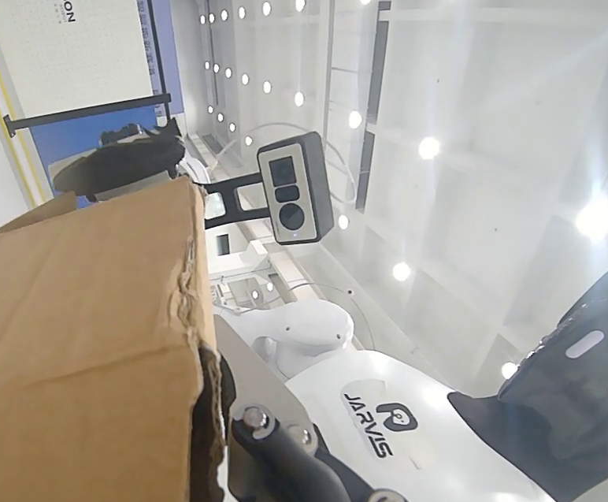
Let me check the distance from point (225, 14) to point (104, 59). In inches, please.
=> 205.0
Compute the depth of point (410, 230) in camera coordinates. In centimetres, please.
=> 566.7
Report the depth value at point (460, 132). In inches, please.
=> 192.7
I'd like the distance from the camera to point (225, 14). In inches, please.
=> 270.2
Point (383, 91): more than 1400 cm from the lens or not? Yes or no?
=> no
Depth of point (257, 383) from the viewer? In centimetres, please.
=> 9.2
